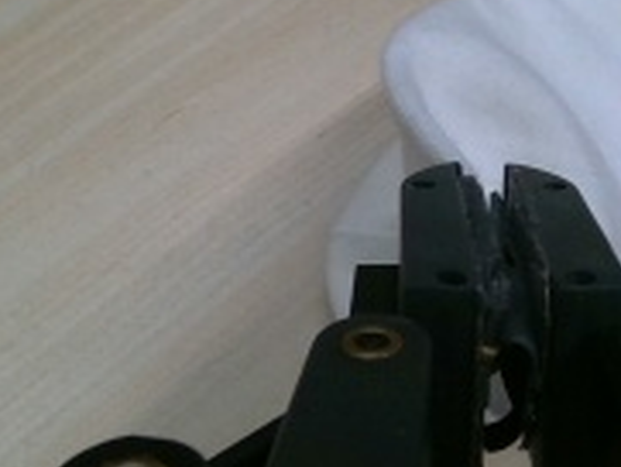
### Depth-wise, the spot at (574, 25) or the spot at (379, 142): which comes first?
the spot at (574, 25)

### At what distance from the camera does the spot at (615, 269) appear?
78 millimetres

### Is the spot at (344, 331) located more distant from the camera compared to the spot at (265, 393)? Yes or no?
no

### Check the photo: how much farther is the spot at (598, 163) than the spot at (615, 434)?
56 millimetres

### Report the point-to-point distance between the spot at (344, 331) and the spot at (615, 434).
30 millimetres

